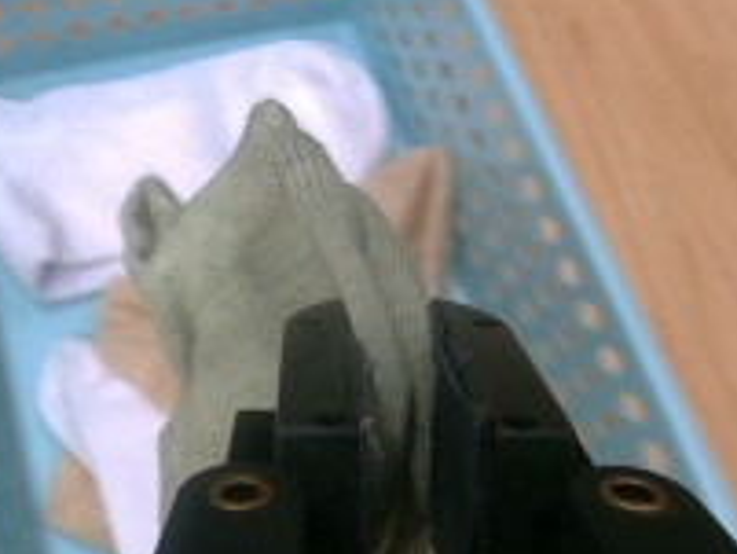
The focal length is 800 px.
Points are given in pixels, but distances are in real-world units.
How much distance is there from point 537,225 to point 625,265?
0.092m

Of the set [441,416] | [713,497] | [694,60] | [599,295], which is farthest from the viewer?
[694,60]

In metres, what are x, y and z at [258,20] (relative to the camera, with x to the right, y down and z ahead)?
(-0.047, -0.108, 0.341)

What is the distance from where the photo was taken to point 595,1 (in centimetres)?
39.9

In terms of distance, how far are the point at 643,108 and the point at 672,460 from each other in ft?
0.665

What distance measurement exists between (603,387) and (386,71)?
0.162 metres

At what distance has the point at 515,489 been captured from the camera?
7.7 cm

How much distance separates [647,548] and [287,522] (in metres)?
0.030

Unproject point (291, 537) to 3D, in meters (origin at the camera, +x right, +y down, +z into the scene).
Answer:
(-0.006, 0.022, 0.065)

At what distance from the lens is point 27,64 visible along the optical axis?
31.3 centimetres

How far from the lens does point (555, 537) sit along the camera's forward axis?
0.078 m

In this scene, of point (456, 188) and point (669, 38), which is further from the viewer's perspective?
point (669, 38)

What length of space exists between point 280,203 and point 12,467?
0.181 meters

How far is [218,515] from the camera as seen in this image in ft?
0.219

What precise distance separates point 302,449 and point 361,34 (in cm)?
30.2

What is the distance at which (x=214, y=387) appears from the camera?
127 millimetres

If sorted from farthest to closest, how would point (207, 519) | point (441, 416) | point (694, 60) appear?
point (694, 60)
point (441, 416)
point (207, 519)

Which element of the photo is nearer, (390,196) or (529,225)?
(529,225)

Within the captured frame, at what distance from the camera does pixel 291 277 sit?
12.3 cm

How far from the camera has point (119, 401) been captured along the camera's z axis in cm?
25.2

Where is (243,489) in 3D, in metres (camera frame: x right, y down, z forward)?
(-0.012, 0.020, 0.072)

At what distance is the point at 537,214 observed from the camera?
260 millimetres

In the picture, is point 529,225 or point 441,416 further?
point 529,225
